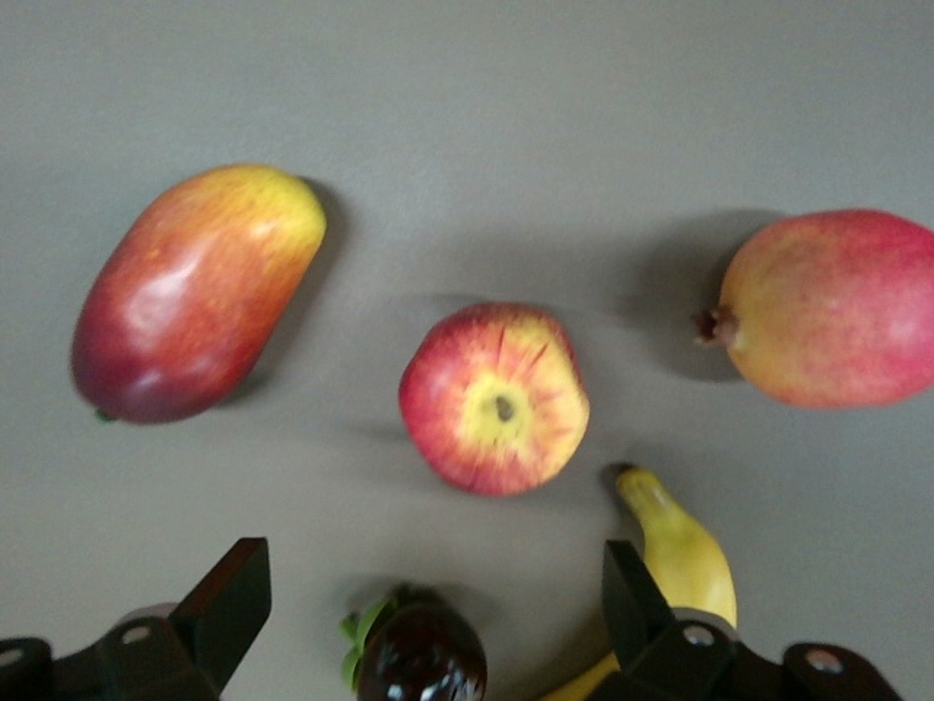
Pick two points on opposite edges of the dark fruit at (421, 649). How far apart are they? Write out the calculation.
Physical span ≈ 5.0 cm
Endpoints: (365, 649), (482, 649)
Span in pixels = 482 - 365 = 117 px
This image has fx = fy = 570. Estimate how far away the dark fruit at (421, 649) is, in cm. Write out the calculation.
Distance = focal length * physical span / span in pixels = 570 * 5.0 / 117 = 24.4 cm
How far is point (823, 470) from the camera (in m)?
0.261
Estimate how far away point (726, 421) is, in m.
0.258
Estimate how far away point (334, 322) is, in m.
0.255
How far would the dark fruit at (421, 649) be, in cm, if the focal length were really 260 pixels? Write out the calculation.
Distance = focal length * physical span / span in pixels = 260 * 5.0 / 117 = 11.1 cm
